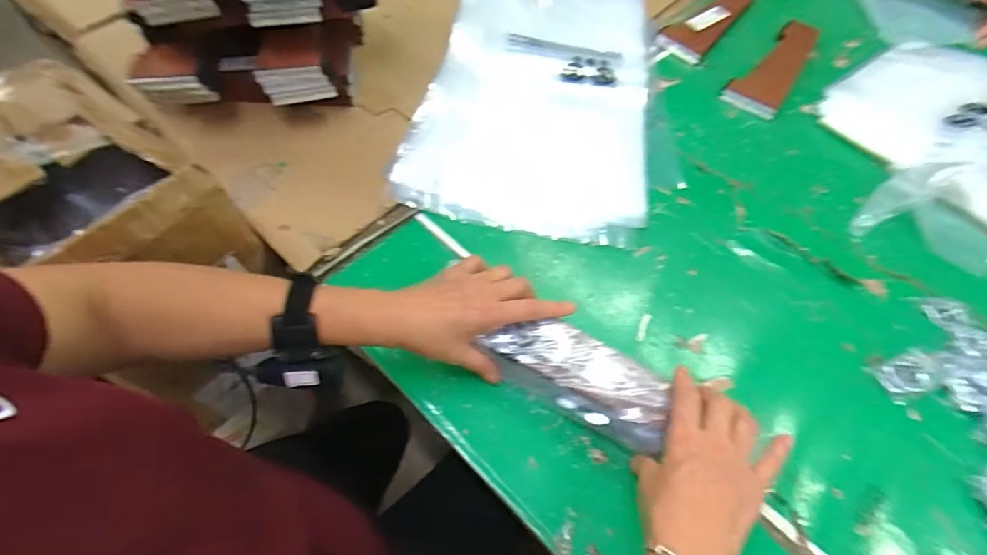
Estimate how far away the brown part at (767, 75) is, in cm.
78.9
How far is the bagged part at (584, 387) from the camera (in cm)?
47.4
